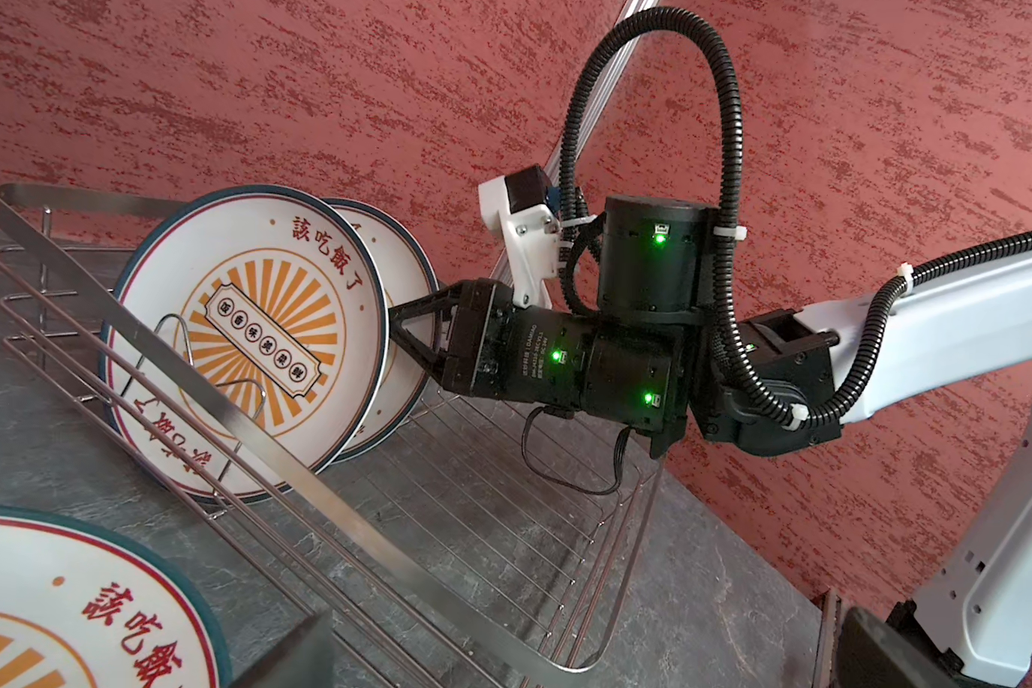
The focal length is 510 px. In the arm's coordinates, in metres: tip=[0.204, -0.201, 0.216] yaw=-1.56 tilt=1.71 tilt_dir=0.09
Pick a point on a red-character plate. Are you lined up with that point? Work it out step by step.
Red-character plate: at (48, 648)
Going straight down, the gripper lands: below the image
Error right in the image ≈ -0.141 m
Error up in the image ≈ 0.092 m
Image right, in the arm's axes = (cos(yaw), sin(yaw)) = (cos(-1.56), sin(-1.56)) = (0.011, -1.000)
Image up, in the arm's axes = (-sin(yaw), cos(yaw)) = (1.000, 0.011)
Move = error right · image right + error up · image up = -0.141 · (0.011, -1.000) + 0.092 · (1.000, 0.011) = (0.090, 0.142) m
Target = tip + move = (0.204, -0.201) + (0.090, 0.142) = (0.294, -0.059) m
Distance to move = √(0.090² + 0.142²) = 0.168 m
Lined up (within 0.02 m)? 0.168 ≥ 0.02, so no
